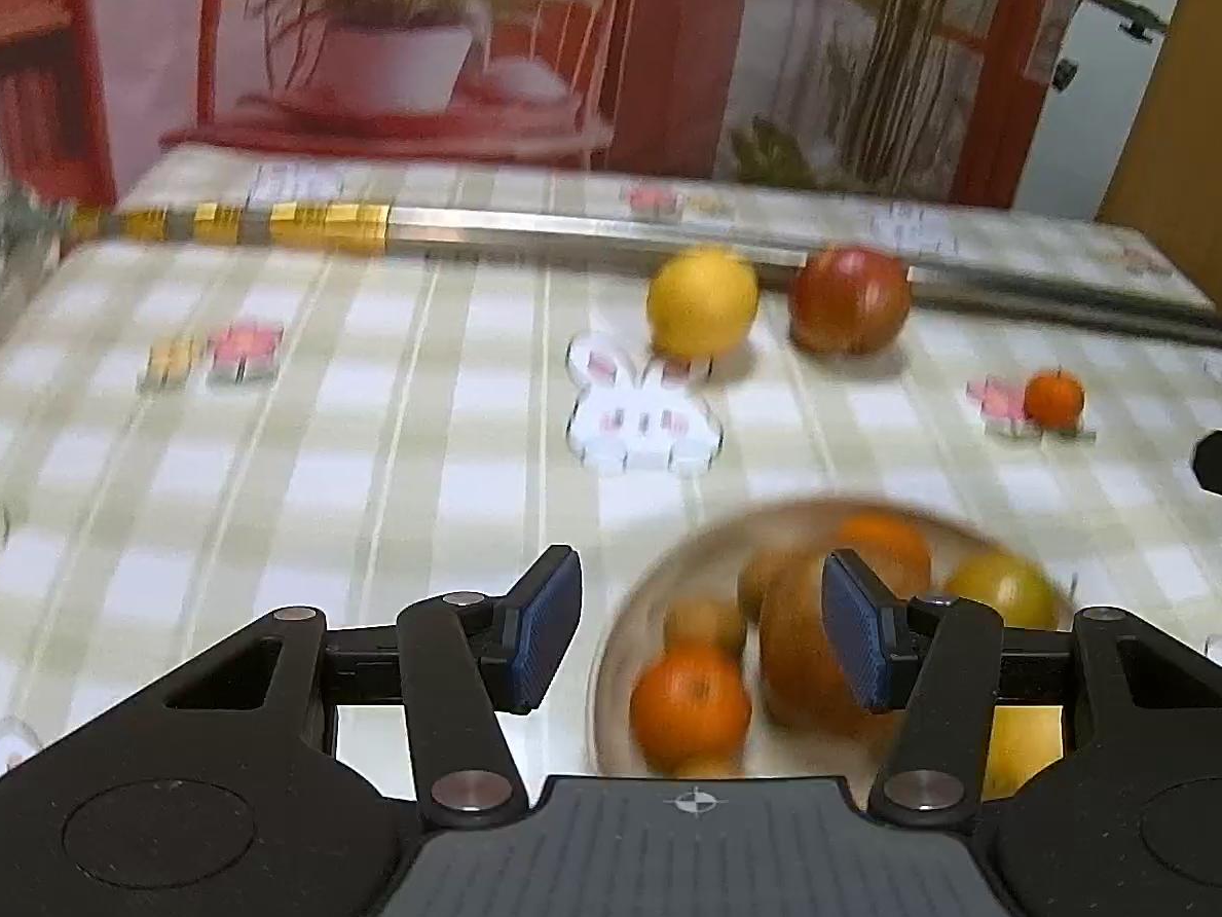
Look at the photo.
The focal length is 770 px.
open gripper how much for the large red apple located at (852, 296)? About 2.6 inches
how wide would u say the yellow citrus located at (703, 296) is About 2.2 inches
